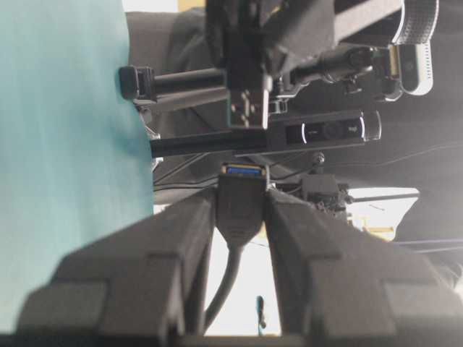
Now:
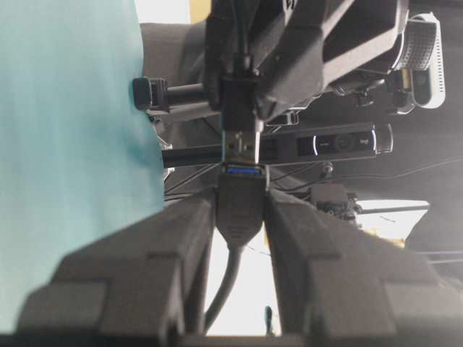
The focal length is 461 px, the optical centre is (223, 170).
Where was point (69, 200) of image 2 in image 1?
[54, 193]
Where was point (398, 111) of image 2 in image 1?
[386, 98]
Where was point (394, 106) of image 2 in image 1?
[382, 93]
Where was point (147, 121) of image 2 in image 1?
[134, 110]
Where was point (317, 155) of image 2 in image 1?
[305, 143]
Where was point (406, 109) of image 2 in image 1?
[394, 96]
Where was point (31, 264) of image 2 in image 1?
[15, 259]
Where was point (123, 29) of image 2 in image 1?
[107, 16]
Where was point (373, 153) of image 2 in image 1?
[362, 141]
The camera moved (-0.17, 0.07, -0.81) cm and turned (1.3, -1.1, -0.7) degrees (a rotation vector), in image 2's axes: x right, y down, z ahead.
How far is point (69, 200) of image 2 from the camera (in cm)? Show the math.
In image 1: (54, 193)
Lens distortion: small
With the camera's turn undone = (54, 193) rotated by (-1.3, 1.1, 0.7) degrees = (63, 201)
Parallax in x = 63 − 69 = -6 px, too small to triangulate
Depth by eye ≈ 38.0 cm
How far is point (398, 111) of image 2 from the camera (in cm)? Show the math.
In image 1: (386, 98)
Lens distortion: small
With the camera's turn undone = (386, 98) rotated by (-1.3, 1.1, 0.7) degrees = (396, 110)
Parallax in x = 396 − 398 = -2 px, too small to triangulate
Depth by eye ≈ 46.2 cm
